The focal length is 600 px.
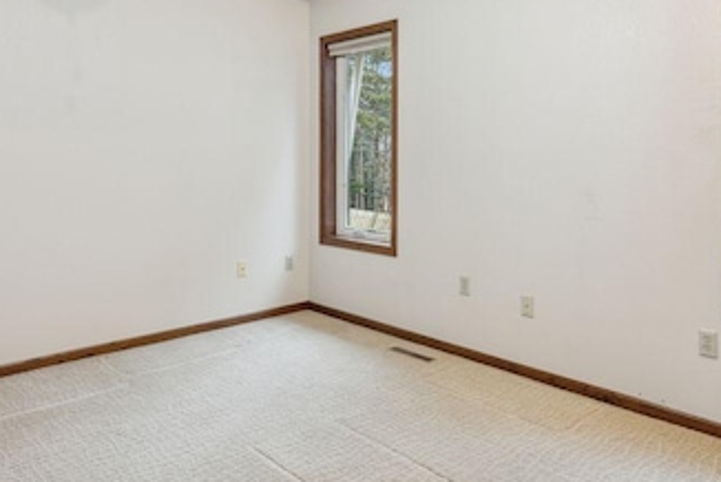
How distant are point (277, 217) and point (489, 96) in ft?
6.44

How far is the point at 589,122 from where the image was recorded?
308 centimetres

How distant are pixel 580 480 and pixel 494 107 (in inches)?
78.3

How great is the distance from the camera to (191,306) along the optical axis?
4258 mm

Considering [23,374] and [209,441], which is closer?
[209,441]

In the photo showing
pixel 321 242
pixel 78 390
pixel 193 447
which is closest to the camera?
pixel 193 447

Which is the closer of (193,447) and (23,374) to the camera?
(193,447)

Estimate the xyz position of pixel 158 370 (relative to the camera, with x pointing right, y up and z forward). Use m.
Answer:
(-1.16, -0.71, 3.58)

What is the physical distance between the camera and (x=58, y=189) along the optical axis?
356 centimetres

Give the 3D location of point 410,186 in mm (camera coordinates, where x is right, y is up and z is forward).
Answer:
(335, 387, 4078)

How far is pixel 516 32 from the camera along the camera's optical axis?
10.9ft

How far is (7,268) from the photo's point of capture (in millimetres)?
3430

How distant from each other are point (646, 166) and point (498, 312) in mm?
1213

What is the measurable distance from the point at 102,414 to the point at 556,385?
7.56 feet

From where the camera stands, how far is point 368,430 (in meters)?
2.85

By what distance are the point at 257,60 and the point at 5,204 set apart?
6.44ft

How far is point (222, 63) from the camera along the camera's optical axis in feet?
13.8

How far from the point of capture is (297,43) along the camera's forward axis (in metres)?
4.65

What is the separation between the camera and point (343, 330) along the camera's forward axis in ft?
14.4

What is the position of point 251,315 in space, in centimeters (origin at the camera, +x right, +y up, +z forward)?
(-82, -52, 459)

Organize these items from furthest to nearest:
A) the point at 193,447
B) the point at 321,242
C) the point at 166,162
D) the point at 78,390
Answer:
the point at 321,242
the point at 166,162
the point at 78,390
the point at 193,447

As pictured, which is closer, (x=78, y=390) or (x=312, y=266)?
(x=78, y=390)

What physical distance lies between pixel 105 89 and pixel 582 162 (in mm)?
2860
